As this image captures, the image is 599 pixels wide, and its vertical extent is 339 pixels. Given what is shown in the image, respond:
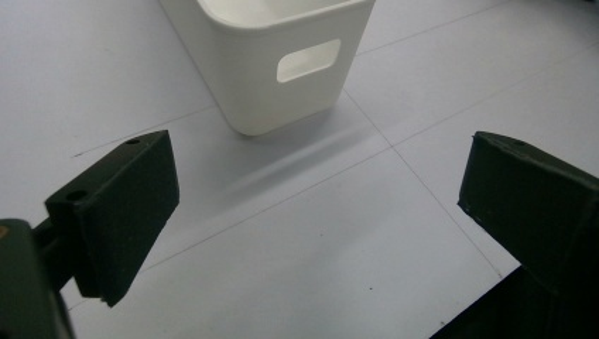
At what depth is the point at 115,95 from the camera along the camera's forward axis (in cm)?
22.8

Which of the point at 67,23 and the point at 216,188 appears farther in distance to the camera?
the point at 67,23

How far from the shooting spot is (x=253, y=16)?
28.5 centimetres

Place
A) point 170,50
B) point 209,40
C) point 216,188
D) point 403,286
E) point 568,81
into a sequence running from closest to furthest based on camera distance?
point 209,40, point 403,286, point 216,188, point 170,50, point 568,81

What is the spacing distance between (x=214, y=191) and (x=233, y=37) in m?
0.097

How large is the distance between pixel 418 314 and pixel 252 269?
0.097 m

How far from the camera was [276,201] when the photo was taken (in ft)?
0.648

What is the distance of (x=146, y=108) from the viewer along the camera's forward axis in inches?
8.86

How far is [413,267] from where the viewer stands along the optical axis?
18.4 centimetres

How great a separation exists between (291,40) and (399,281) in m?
0.147

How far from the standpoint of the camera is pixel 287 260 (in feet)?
0.588

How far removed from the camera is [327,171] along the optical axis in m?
0.212

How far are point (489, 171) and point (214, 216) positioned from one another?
152mm

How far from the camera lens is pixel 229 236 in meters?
0.183

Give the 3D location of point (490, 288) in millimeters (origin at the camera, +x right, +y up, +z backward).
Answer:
(114, -71, -182)

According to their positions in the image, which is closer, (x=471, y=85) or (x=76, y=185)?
(x=76, y=185)

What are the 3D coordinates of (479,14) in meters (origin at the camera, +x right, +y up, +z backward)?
(0.192, 0.165, -0.324)

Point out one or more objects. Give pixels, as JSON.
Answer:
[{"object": "white bin", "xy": [283, 64]}]
